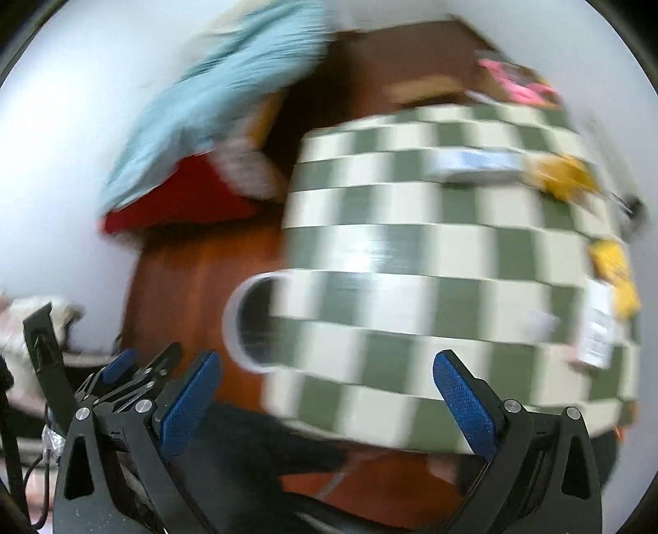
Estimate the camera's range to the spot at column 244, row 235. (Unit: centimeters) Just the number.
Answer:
114.7
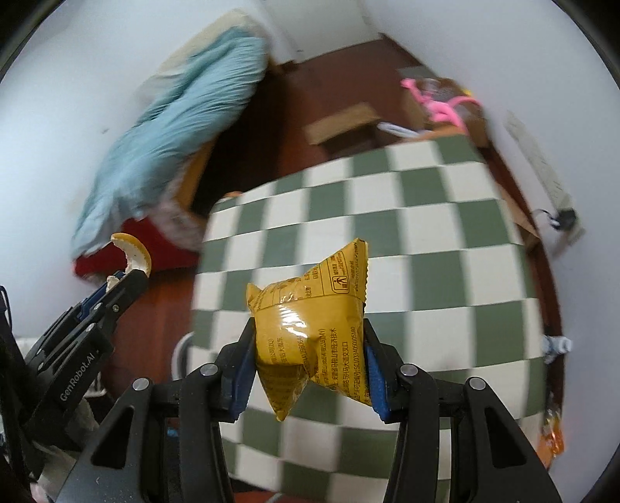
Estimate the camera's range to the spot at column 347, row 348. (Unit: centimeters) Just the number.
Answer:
9.2
